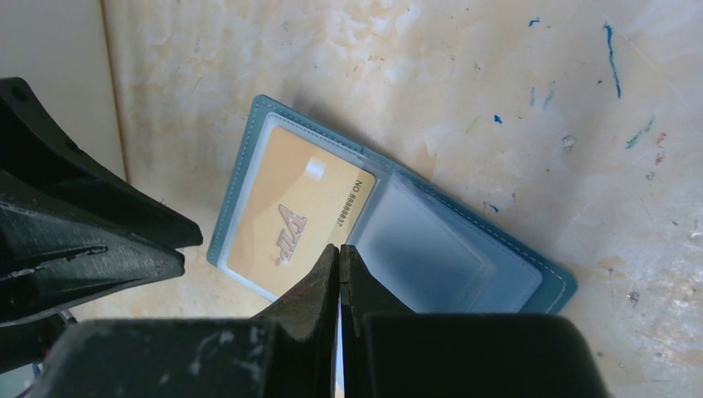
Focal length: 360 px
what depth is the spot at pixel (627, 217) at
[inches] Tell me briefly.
The spot at pixel (627, 217) is at a depth of 4.6 in.
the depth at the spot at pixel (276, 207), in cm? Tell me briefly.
The depth of the spot at pixel (276, 207) is 17.9 cm.
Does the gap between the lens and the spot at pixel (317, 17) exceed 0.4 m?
no
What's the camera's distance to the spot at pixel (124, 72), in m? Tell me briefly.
Seen from the camera, the spot at pixel (124, 72) lies at a depth of 0.288 m.
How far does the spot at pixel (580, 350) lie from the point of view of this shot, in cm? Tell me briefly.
In this image, the depth of the spot at pixel (580, 350) is roughly 3.2 cm.
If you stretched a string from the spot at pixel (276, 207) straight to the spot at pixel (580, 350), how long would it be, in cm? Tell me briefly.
distance from the spot at pixel (276, 207) to the spot at pixel (580, 350) is roughly 15.9 cm
